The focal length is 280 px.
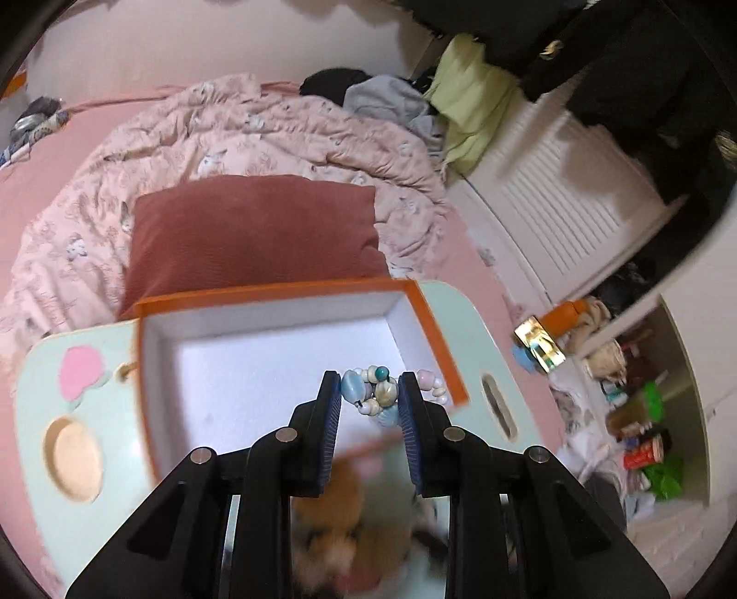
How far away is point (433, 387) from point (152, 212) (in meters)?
0.36

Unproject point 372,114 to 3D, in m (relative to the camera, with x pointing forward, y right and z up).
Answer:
(0.889, 0.024, 0.732)

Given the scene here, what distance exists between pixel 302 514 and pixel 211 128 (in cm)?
84.1

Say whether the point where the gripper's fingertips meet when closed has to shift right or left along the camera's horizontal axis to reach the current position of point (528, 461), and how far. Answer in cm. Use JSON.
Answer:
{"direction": "right", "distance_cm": 4.5}

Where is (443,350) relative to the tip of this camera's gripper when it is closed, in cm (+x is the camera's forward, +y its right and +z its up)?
(11.3, 6.8, -0.2)

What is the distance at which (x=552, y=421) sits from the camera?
56.8cm

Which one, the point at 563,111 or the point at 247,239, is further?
the point at 563,111

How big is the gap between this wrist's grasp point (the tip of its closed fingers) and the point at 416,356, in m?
0.15

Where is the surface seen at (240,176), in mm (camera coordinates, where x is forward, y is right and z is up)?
(344, -179, 189)

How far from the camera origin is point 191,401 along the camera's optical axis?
7.55 inches

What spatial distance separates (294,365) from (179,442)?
0.12 metres

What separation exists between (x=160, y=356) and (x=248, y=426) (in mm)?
93

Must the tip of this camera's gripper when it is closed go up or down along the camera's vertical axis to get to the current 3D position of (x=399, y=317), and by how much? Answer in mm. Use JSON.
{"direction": "up", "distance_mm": 27}

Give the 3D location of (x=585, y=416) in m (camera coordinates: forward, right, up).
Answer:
(0.568, 0.604, -0.295)

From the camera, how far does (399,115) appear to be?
877 millimetres

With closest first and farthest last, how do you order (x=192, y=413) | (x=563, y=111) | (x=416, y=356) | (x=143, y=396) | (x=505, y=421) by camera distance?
(x=143, y=396) → (x=192, y=413) → (x=416, y=356) → (x=505, y=421) → (x=563, y=111)

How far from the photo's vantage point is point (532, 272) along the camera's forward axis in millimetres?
731

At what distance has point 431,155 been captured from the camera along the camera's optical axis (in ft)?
3.00

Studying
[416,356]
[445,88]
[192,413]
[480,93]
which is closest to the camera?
[192,413]

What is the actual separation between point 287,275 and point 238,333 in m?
0.08

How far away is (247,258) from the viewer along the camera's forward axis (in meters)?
0.27

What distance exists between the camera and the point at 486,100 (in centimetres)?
65.4

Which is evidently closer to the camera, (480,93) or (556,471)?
(556,471)

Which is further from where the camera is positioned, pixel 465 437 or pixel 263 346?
pixel 263 346

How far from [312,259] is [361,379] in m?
0.21

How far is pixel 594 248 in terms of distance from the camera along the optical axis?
0.55 meters

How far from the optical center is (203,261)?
0.794 feet
